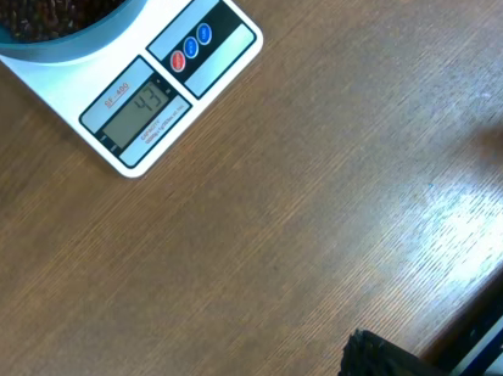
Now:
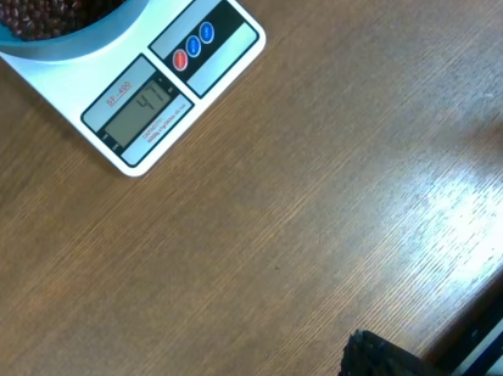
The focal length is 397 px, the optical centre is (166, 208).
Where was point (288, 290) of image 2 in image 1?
[286, 290]
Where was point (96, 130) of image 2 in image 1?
[94, 132]
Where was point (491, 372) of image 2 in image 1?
[489, 372]
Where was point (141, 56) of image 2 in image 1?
[139, 58]
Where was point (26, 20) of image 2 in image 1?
[24, 22]
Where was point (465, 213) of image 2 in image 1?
[463, 213]
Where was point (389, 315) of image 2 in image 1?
[387, 315]
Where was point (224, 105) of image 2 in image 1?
[222, 106]
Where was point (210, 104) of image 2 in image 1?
[207, 104]
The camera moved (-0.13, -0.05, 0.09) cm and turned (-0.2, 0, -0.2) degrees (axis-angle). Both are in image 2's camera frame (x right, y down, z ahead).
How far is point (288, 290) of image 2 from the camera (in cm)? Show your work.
Same point in image 1: (286, 290)
Lens distortion: small
Corrected for the turn = (286, 290) rotated by (0.2, 0, 0.2) degrees = (286, 289)
Disparity in x = 286 - 288 = -2 px, too small to triangulate
Depth ~ 30.3 cm
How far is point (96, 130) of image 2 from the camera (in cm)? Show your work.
Same point in image 1: (94, 132)
Lens distortion: small
Corrected for the turn = (94, 132) rotated by (0.2, 0, 0.2) degrees = (94, 130)
Disparity in x = 94 - 96 = -2 px, too small to triangulate
Depth ~ 29.4 cm
